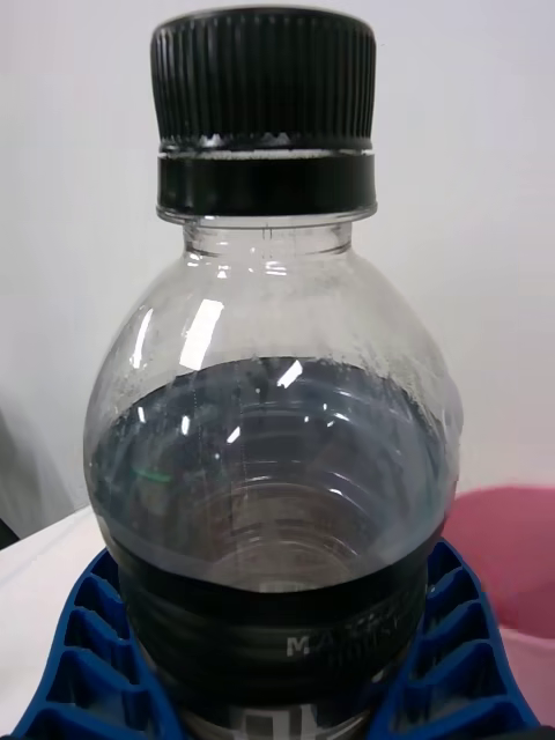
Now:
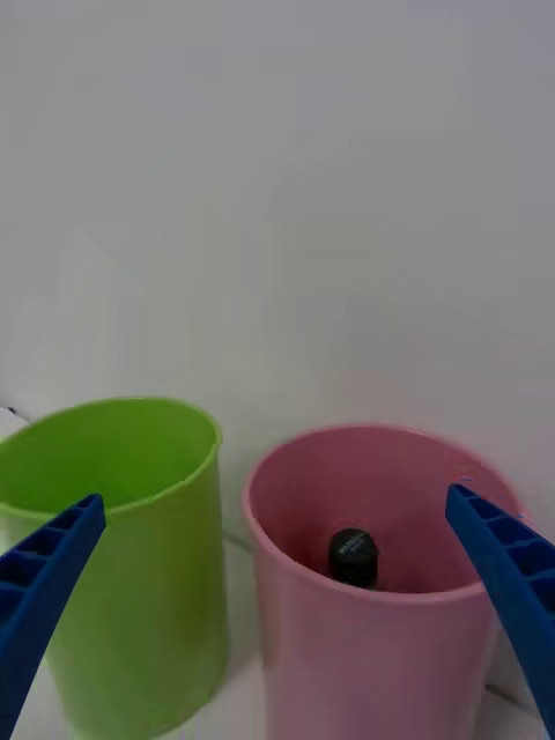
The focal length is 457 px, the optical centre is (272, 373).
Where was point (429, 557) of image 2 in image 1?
out of view
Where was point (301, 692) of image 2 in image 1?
out of view
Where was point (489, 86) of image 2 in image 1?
out of view
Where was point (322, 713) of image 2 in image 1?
out of view
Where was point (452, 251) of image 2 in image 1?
out of view
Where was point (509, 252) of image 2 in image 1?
out of view
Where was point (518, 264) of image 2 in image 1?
out of view
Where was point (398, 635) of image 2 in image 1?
out of view
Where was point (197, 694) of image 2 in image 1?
out of view
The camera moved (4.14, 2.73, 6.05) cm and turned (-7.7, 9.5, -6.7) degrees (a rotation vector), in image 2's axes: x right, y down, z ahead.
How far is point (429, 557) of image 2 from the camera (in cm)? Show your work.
In image 1: out of view, so can't triangulate
Depth ≈ 34.9 cm
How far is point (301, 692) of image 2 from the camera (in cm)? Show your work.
In image 1: out of view, so can't triangulate
Depth ≈ 26.4 cm
